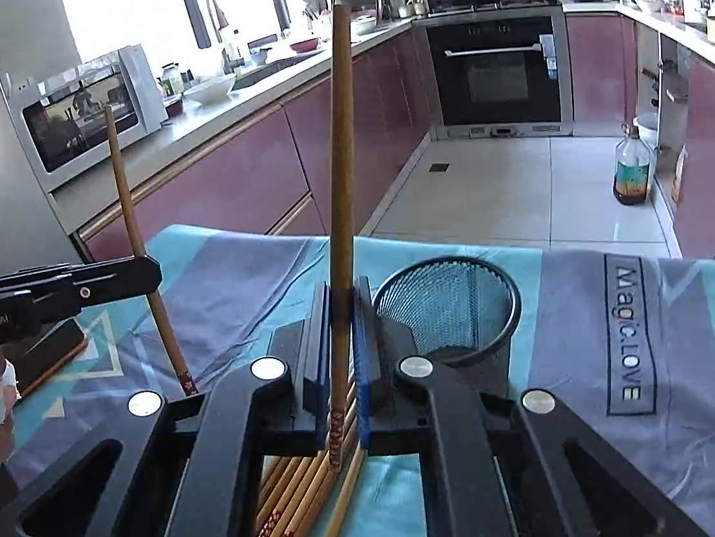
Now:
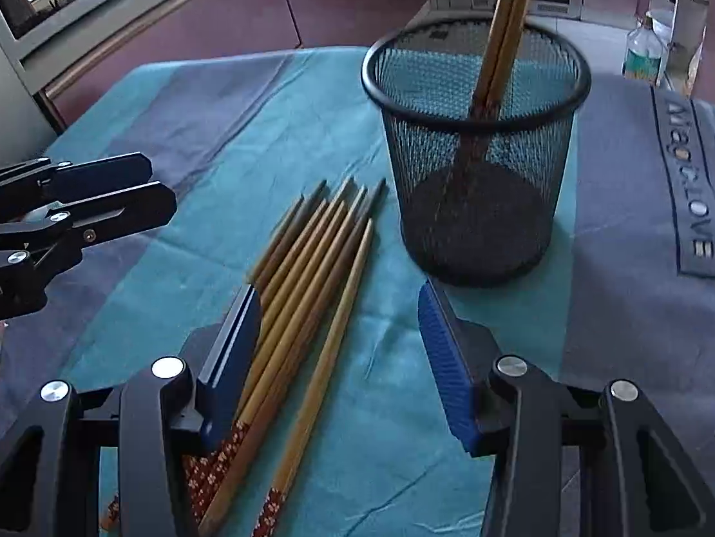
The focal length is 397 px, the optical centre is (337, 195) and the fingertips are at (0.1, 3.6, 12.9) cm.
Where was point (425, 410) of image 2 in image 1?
[415, 521]
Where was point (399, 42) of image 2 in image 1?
[400, 279]
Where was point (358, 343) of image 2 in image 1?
[368, 479]
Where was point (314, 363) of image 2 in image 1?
[336, 495]
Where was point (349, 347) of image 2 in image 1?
[362, 483]
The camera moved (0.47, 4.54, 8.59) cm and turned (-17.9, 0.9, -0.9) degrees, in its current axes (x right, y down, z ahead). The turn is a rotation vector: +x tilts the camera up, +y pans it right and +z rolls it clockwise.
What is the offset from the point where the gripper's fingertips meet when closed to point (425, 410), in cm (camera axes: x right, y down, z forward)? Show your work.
Match in image 1: (415, 521)
Lens distortion: too large to triangulate
Depth by eye ≈ 14.1 cm
Right of the camera ≈ 3.5 cm
Down from the camera ≈ 8.7 cm
Offset = (right, down, depth) - fingertips = (3.5, 8.7, 14.1) - (0.1, 3.6, 12.9) = (3.4, 5.1, 1.2) cm
Between the fingers? no
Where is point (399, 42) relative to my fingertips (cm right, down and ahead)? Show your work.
Match in image 1: (400, 279)
Lens distortion: too large to triangulate
Depth by eye ≈ 16.4 cm
Right of the camera ≈ 2.7 cm
Down from the camera ≈ -6.7 cm
Offset = (right, down, depth) - fingertips = (2.7, -6.7, 16.4) - (0.1, 3.6, 12.9) = (2.6, -10.3, 3.5) cm
Between the fingers? no
